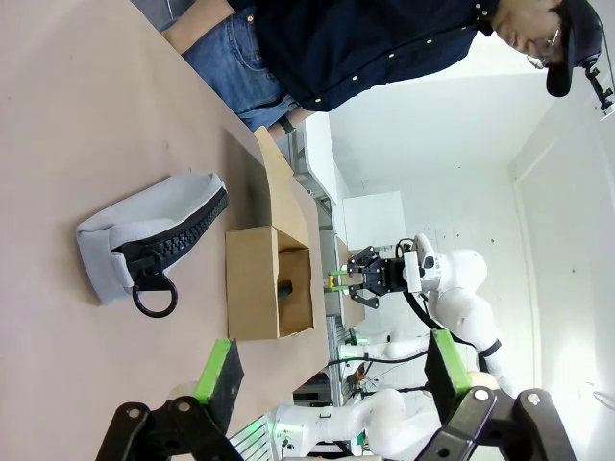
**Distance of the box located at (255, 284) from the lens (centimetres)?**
55 cm

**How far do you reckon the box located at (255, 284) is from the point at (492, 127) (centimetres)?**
271 cm

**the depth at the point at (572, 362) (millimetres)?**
2158 mm

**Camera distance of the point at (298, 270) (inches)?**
30 in

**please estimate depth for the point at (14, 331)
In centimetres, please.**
19 cm

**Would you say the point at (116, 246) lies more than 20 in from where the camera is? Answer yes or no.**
No

